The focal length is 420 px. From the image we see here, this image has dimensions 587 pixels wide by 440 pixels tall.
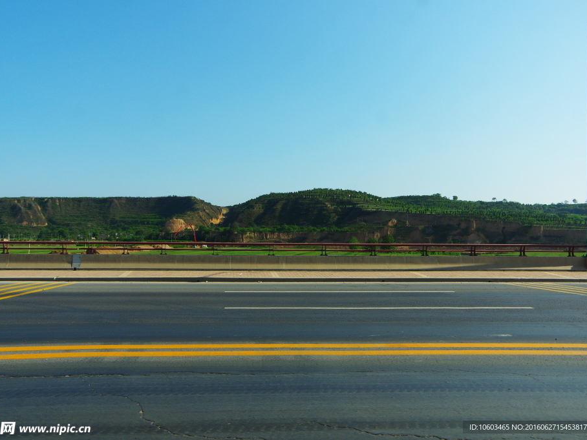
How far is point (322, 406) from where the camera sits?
441cm

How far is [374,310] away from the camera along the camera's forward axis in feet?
32.0

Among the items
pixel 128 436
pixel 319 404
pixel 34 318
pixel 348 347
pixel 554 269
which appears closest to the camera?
pixel 128 436

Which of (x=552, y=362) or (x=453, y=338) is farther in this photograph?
(x=453, y=338)

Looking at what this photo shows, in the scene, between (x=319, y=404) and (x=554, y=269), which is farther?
(x=554, y=269)

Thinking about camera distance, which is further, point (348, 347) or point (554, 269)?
point (554, 269)

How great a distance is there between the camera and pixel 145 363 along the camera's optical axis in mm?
5673

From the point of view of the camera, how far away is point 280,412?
4270 millimetres

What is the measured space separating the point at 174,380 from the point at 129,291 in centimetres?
818

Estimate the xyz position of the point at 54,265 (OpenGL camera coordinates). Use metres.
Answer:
(-10.28, -1.96, -17.67)

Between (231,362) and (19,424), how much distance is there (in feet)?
8.43

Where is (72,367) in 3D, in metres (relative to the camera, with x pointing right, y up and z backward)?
(-2.95, -1.97, -5.47)

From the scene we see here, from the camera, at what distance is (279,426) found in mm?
3966

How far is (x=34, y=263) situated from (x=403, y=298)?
1548 cm

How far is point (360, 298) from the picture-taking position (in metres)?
11.5

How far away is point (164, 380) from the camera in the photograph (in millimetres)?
5061

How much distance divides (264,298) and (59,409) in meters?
7.44

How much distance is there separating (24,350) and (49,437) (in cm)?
313

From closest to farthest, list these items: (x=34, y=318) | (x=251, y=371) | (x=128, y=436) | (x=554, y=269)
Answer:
(x=128, y=436) < (x=251, y=371) < (x=34, y=318) < (x=554, y=269)

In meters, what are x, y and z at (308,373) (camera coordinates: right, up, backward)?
(0.19, -1.99, -5.37)

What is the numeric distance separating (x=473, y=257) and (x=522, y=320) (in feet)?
37.0

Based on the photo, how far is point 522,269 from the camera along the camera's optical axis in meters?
18.8

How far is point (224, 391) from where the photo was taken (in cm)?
479
